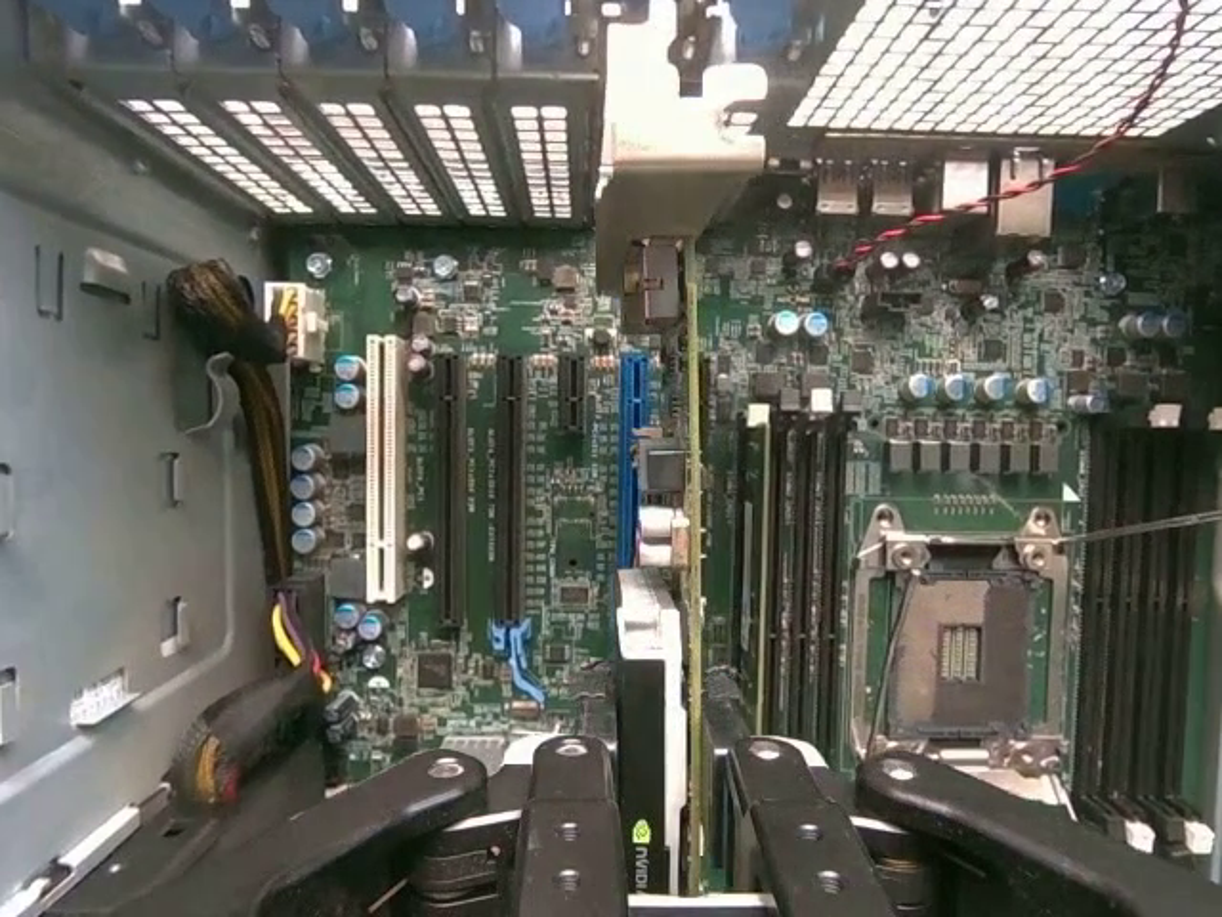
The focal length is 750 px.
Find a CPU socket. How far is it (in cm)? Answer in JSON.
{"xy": [957, 650], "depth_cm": 26.2}
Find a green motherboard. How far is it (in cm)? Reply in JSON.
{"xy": [535, 516], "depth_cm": 25.6}
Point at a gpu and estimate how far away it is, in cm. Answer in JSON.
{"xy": [653, 650], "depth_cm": 12.7}
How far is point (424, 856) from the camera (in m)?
0.092
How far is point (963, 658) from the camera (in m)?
0.262
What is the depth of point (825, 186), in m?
0.238
